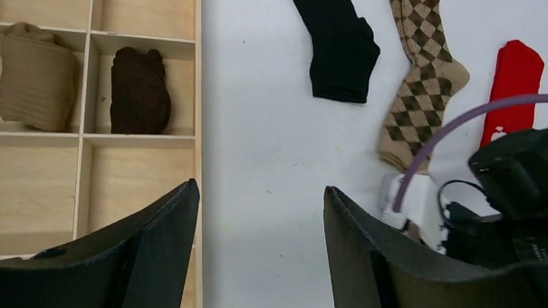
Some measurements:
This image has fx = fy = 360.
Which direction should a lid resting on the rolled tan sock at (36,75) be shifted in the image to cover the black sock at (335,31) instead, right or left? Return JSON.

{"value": "right"}

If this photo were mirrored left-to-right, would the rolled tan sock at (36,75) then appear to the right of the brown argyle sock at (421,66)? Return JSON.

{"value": "yes"}

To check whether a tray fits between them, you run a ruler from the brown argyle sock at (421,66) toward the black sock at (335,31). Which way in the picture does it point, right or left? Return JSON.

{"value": "left"}

